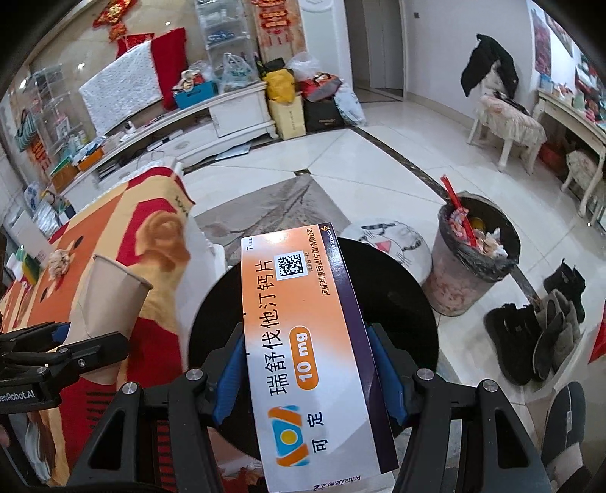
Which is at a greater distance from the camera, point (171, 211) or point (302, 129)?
point (302, 129)
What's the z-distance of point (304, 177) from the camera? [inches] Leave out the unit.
45.7
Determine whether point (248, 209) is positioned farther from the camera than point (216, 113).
no
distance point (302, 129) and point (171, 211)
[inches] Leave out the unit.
60.4
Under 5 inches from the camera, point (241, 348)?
yes
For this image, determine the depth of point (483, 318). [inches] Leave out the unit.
23.0
